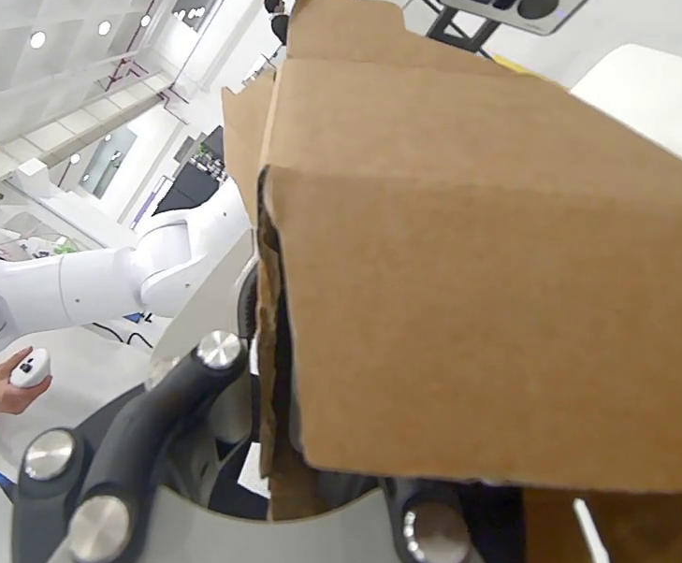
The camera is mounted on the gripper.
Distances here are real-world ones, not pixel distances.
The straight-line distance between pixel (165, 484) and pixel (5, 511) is 0.500 m.
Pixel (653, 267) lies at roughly 0.061 m from the camera.
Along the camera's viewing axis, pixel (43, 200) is 4.948 m out.
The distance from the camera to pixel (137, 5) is 5.652 m.
